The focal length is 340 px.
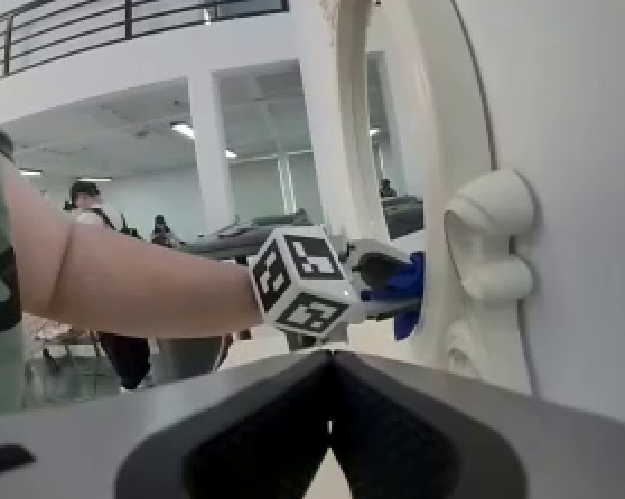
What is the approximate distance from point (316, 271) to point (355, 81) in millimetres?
522

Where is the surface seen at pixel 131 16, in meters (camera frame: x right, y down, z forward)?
(-1.772, -2.126, 2.534)

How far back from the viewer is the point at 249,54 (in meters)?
2.547

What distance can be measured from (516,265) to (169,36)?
3.266m

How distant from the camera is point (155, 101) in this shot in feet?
9.717

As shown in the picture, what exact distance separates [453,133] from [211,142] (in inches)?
107.22

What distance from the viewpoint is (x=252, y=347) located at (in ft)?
3.311

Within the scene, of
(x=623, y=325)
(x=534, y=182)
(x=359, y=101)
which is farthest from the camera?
(x=359, y=101)

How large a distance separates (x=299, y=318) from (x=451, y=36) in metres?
0.272

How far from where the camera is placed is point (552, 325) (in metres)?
0.204

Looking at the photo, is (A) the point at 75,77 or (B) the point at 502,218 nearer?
(B) the point at 502,218

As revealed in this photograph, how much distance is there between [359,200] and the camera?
0.735 m

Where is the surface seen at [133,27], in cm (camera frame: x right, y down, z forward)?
(-174.4, -202.1, 257.7)

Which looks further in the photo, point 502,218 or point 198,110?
point 198,110

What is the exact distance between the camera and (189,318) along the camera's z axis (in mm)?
392

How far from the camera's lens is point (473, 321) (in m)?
0.260

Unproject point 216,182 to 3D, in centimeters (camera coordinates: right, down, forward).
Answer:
(-79.8, -53.7, 270.6)

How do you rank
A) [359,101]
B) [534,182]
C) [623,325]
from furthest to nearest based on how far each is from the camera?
[359,101] > [534,182] > [623,325]

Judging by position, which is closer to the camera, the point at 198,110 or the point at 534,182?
the point at 534,182

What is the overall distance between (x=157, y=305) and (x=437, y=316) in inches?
11.89

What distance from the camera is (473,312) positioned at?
25.8 centimetres

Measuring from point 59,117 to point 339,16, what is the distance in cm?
355.9

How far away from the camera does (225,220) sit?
274.5cm
